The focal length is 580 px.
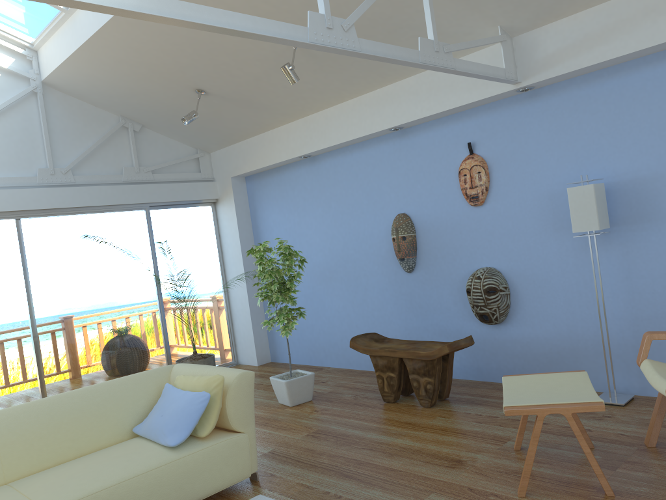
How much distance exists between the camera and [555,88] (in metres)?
4.06

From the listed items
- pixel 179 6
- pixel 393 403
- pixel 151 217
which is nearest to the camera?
pixel 179 6

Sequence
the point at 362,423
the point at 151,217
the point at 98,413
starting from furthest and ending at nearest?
the point at 151,217
the point at 362,423
the point at 98,413

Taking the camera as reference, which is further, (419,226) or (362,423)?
(419,226)

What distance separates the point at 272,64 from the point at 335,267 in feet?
6.87

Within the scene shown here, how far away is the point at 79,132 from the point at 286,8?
2.96m

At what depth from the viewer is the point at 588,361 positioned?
412 centimetres

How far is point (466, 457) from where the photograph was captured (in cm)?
327

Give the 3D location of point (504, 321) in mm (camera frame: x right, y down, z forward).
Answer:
(1353, 562, 4555)

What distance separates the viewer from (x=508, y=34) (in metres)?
4.00

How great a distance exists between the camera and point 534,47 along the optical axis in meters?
3.93

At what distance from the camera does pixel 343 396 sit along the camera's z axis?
490cm

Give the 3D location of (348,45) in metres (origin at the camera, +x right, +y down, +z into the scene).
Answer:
(0.08, -1.01, 2.86)

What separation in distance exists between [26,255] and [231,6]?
3096 mm

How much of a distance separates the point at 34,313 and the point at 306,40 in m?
4.16

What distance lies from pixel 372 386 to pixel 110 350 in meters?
2.75

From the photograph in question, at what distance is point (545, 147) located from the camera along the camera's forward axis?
416 centimetres

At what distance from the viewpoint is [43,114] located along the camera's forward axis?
5.61 meters

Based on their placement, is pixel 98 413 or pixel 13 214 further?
pixel 13 214

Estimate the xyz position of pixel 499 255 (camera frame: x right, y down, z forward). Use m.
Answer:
(1.30, 0.04, 4.52)

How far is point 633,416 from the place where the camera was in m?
3.54

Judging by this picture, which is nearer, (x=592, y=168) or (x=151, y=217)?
(x=592, y=168)

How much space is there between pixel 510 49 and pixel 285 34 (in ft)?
6.78
